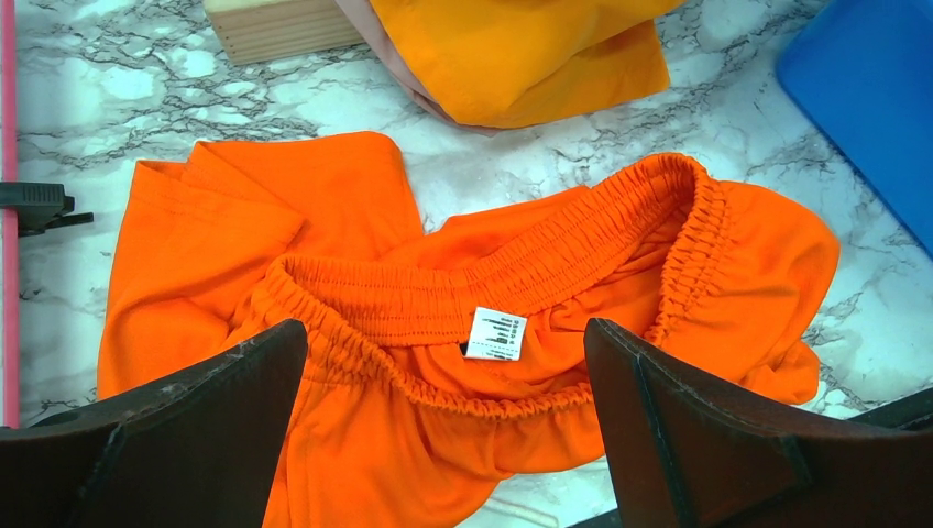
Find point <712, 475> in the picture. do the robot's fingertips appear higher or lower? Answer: Higher.
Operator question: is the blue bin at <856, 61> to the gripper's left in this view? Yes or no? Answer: No.
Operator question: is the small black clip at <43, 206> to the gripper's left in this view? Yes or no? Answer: Yes.
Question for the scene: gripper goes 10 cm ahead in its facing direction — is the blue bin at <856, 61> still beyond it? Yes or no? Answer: Yes.
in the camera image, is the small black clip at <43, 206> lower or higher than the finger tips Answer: Higher.
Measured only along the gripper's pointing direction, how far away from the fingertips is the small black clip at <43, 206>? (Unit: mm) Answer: 106
